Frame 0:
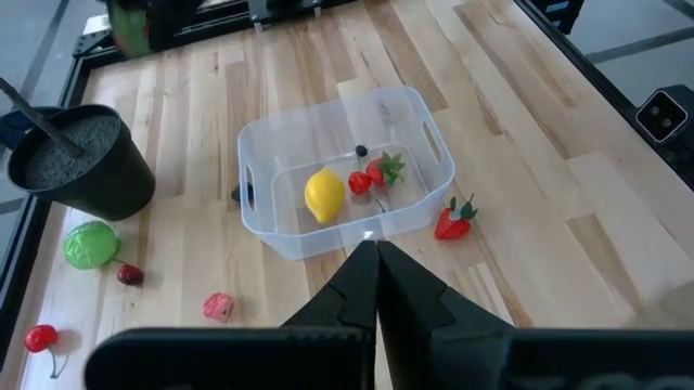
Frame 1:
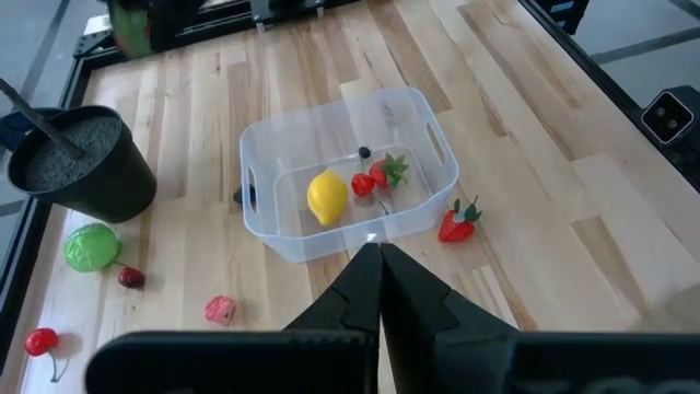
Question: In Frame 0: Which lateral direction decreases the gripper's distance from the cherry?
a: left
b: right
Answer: a: left

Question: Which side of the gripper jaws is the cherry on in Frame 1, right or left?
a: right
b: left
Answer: b: left

